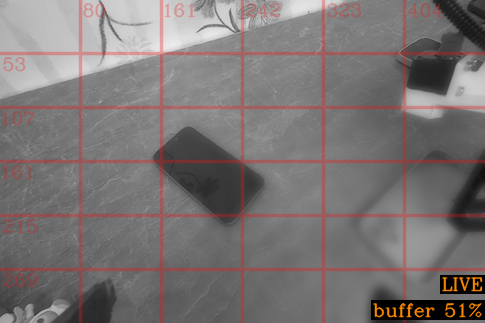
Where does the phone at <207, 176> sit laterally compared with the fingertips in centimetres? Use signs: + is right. -3.7
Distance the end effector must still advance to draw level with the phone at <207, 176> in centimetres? 21.3
